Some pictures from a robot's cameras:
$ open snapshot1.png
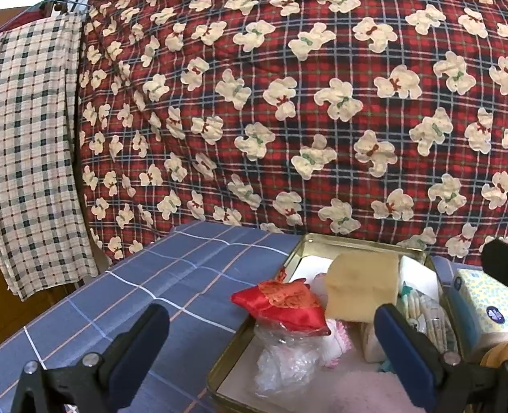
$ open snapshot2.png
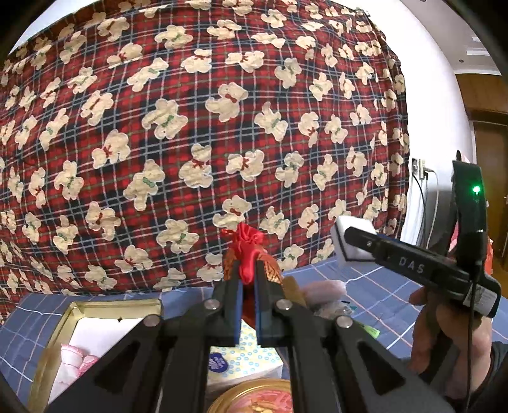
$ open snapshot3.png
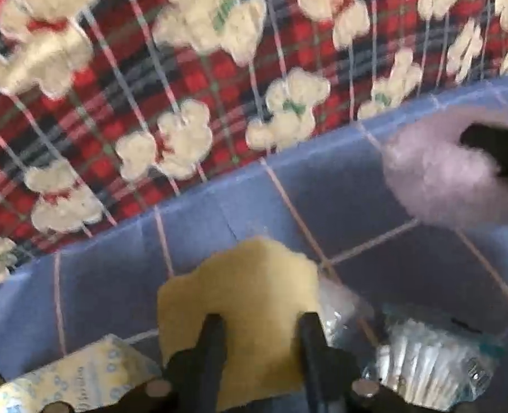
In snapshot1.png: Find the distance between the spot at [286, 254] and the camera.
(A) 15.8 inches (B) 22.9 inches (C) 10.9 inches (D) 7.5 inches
(A)
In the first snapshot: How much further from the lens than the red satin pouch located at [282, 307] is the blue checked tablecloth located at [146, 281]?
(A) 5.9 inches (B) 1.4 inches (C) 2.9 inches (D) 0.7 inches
(A)
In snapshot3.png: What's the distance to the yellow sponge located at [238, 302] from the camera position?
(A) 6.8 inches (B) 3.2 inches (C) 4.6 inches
(C)
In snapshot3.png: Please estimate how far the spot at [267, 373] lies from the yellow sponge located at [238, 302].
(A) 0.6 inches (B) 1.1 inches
(B)
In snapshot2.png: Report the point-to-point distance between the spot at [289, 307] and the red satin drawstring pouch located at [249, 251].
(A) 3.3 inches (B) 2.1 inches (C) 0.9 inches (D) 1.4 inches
(A)
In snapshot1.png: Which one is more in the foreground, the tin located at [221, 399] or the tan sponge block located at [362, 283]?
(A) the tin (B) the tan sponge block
(A)
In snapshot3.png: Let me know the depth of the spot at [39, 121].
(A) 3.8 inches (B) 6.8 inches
(B)
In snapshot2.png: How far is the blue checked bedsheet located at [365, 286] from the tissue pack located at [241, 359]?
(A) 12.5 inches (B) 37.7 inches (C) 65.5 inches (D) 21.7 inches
(A)
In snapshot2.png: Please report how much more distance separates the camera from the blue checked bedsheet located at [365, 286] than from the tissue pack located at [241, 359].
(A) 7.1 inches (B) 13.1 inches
(A)
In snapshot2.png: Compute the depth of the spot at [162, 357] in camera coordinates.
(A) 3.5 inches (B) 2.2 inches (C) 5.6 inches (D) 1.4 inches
(B)
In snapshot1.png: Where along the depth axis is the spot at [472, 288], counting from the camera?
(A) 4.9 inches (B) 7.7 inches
(B)
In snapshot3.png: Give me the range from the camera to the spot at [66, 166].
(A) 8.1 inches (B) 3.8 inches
(A)
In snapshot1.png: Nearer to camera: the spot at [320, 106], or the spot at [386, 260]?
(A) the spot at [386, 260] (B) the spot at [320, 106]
(A)
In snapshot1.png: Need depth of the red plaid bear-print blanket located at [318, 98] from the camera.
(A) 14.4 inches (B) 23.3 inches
(A)
